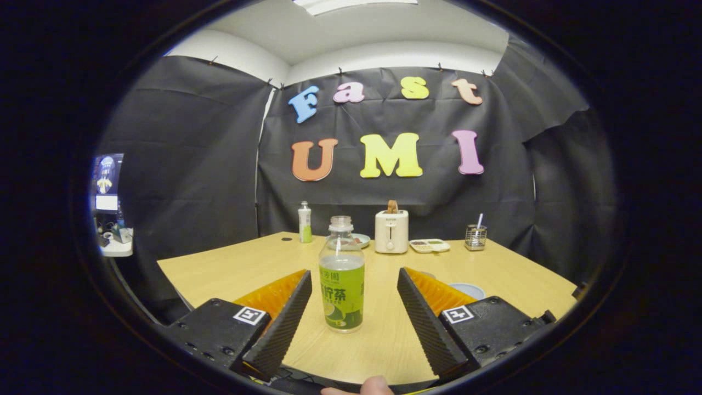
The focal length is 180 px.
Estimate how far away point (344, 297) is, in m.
0.187
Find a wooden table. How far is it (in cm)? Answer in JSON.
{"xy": [230, 269], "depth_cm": 35.9}
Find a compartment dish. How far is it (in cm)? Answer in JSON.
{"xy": [430, 246], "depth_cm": 62.0}
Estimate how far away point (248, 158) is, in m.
1.034
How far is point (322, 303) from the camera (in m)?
0.283
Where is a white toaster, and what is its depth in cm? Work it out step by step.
Location: (391, 232)
Edges: (374, 231), (408, 231)
Apparent size = 408 - 374 = 34 px
Actual size ≈ 12.2 cm
Depth = focal length · actual size / apparent size = 180 · 12.2 / 34 = 64.6 cm
